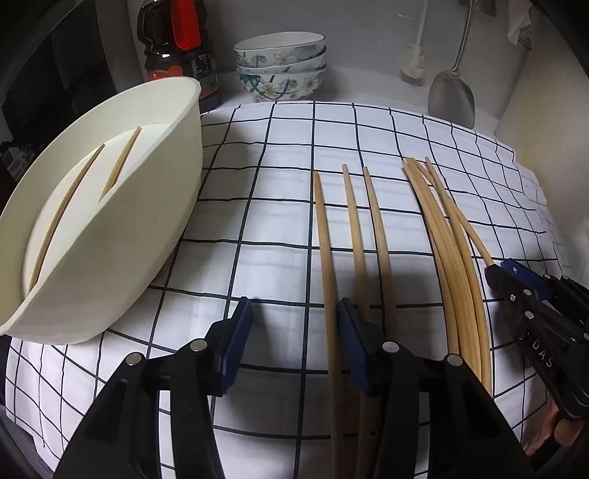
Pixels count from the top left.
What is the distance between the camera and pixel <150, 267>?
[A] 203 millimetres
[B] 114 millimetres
[B] 114 millimetres
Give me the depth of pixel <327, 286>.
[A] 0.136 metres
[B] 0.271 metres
[A] 0.136 metres
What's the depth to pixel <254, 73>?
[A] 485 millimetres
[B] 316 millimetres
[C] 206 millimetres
[C] 206 millimetres
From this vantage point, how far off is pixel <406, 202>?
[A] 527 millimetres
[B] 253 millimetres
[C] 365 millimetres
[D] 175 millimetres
[D] 175 millimetres
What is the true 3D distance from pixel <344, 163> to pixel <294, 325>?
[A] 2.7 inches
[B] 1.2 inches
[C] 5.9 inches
[C] 5.9 inches
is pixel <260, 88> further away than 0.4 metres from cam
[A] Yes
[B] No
[B] No
